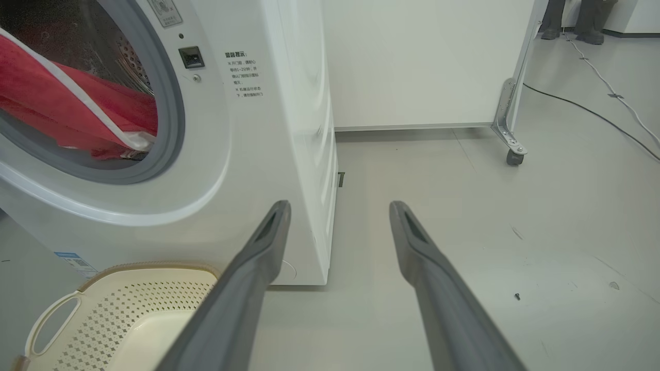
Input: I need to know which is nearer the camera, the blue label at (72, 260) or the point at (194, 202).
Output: The closer one is the point at (194, 202).
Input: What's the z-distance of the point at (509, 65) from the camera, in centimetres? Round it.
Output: Close to 77cm.
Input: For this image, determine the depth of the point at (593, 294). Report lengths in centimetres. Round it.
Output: About 49cm from the camera.
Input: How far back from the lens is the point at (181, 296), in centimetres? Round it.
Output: The point at (181, 296) sits about 51cm away.
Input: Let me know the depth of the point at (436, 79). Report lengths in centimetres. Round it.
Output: About 82cm.
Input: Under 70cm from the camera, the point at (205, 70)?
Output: yes
